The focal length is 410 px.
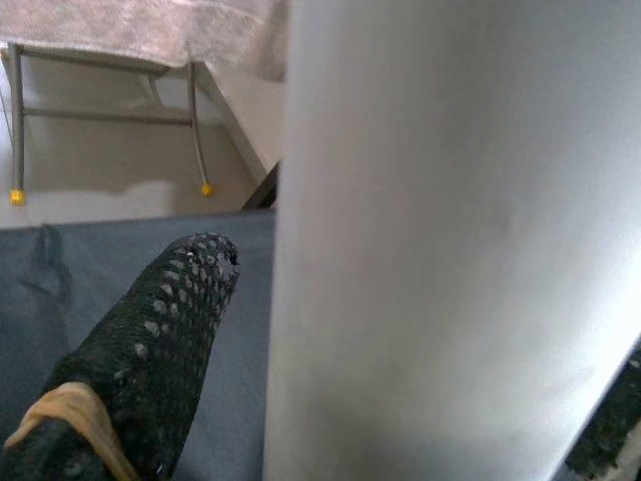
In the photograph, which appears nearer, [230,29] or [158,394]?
[158,394]

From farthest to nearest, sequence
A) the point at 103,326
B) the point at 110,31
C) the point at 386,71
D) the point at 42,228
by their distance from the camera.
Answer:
the point at 110,31 → the point at 42,228 → the point at 103,326 → the point at 386,71

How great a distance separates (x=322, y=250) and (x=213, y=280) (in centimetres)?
3.9

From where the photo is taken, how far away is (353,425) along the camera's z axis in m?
0.058

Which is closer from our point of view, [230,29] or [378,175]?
[378,175]

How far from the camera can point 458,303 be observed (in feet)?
0.164

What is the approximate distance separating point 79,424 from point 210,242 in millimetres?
44

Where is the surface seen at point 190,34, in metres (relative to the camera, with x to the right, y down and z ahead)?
(-0.197, -0.311, 0.627)

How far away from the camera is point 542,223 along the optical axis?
47mm

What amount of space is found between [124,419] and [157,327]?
0.013 m

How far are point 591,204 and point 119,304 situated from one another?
0.224 feet

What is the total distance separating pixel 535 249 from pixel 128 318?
0.058 metres

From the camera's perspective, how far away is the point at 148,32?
0.599m

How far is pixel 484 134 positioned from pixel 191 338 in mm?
54

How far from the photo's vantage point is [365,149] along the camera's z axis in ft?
0.146

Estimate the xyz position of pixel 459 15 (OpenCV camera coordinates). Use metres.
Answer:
(0.014, -0.021, 0.039)

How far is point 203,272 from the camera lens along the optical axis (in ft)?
0.262

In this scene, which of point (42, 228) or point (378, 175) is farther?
point (42, 228)

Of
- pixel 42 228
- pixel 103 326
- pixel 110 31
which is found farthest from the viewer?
pixel 110 31

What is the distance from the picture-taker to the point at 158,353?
0.061 m

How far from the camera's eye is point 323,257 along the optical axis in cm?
5.1

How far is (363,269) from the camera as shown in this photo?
4.9 centimetres

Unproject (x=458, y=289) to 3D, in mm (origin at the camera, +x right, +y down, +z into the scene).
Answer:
(17, 7, 49)
